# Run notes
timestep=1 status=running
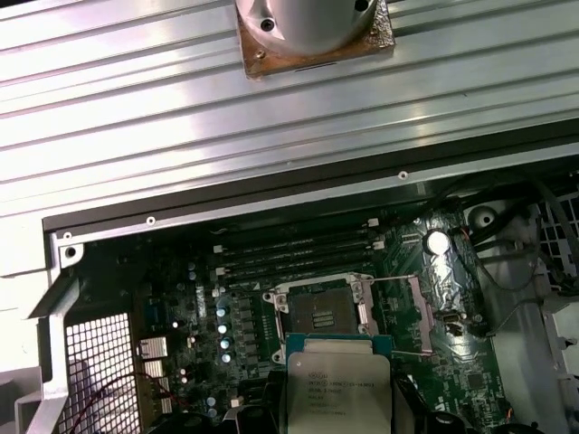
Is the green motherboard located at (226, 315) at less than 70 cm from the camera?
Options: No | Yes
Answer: Yes
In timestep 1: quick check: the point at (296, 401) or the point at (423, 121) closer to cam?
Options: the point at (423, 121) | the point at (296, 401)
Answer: the point at (296, 401)
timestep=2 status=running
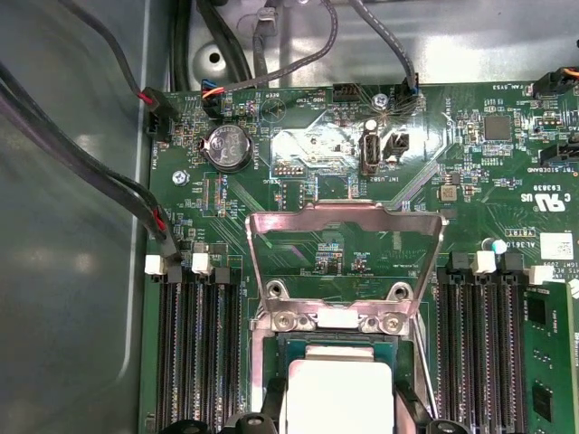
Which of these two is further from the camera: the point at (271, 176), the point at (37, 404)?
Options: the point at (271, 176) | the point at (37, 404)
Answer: the point at (271, 176)
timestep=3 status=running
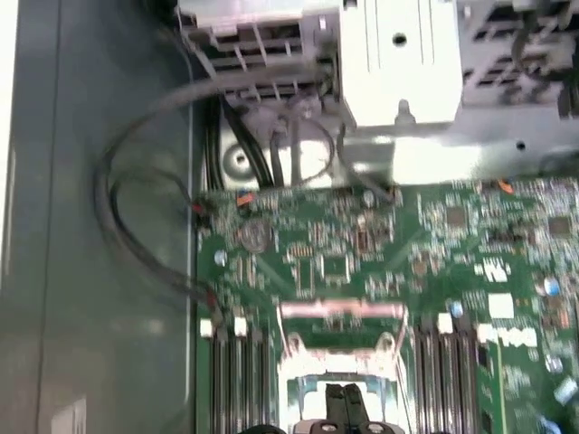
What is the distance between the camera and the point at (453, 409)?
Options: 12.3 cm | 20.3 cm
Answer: 20.3 cm
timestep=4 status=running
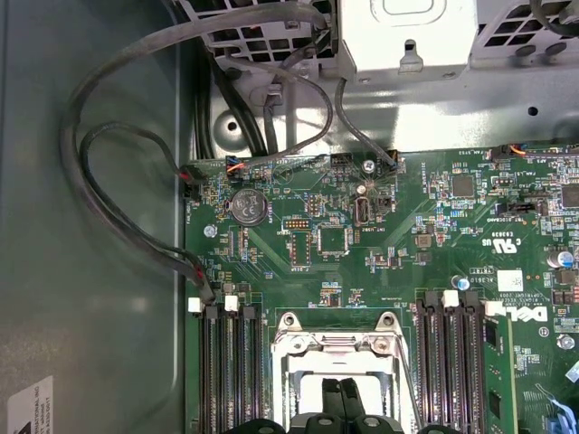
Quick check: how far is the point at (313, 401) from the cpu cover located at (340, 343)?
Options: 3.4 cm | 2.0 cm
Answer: 3.4 cm
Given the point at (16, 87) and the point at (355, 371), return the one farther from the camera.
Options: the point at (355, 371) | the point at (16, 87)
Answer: the point at (355, 371)
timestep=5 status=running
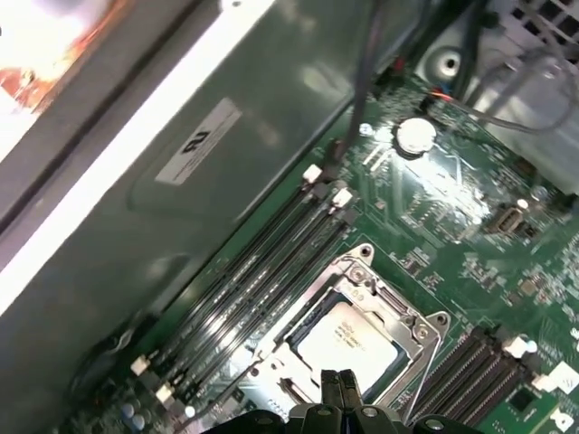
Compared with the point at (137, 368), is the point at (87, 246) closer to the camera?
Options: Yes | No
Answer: Yes
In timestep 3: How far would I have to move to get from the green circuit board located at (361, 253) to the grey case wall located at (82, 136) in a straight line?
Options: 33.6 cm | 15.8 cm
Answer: 15.8 cm
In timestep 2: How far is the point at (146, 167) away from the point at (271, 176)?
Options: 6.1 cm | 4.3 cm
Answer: 6.1 cm
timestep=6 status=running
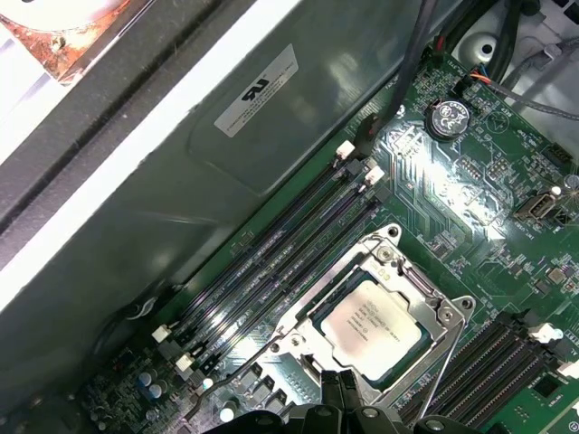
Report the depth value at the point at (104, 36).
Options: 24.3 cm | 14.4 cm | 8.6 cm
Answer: 24.3 cm
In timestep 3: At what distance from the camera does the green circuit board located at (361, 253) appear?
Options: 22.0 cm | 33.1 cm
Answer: 22.0 cm
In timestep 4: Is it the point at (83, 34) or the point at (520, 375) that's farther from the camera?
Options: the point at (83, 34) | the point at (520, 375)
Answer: the point at (520, 375)
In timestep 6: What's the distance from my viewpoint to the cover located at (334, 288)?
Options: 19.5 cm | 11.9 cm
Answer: 19.5 cm
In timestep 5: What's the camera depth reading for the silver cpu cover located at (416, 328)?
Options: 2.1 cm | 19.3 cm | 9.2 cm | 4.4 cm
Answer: 19.3 cm
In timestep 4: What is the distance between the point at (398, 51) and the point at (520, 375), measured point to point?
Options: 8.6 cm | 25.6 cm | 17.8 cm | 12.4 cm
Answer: 17.8 cm
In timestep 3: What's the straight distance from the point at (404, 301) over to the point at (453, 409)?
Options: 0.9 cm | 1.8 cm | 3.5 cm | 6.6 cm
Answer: 6.6 cm
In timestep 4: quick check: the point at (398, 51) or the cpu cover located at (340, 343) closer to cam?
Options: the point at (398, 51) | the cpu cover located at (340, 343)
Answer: the point at (398, 51)
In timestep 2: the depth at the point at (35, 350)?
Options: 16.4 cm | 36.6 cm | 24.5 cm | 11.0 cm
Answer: 11.0 cm
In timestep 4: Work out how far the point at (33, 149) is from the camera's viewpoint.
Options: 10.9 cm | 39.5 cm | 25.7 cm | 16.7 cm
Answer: 10.9 cm
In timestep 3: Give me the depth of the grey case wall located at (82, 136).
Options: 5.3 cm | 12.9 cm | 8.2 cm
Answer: 12.9 cm
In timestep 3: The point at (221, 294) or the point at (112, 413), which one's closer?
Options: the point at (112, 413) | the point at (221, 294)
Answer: the point at (112, 413)
